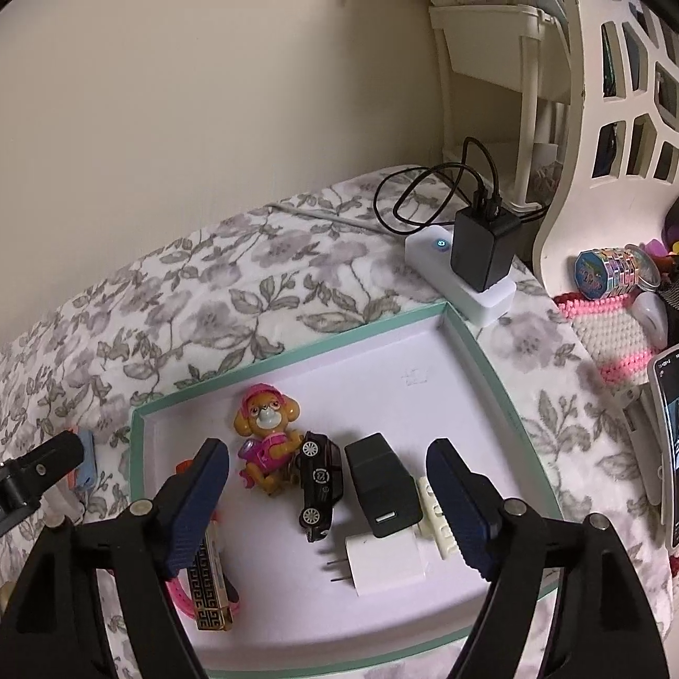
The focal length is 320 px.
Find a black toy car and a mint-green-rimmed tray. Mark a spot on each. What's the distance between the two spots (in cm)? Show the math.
Black toy car: at (319, 458), depth ≈ 19.7 cm
Mint-green-rimmed tray: at (411, 375), depth ≈ 24.7 cm
Gap across the image ≈ 8.8 cm
Depth gap = 24.7 - 19.7 = 5.0 cm
Total distance = sqrt(gap across the image^2 + depth gap^2) = sqrt(8.8^2 + 5.0^2) = 10.1 cm
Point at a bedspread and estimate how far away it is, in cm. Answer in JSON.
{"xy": [267, 281], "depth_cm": 33.4}
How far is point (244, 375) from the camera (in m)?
0.255
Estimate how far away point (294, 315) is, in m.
0.303
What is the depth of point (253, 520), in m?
0.210
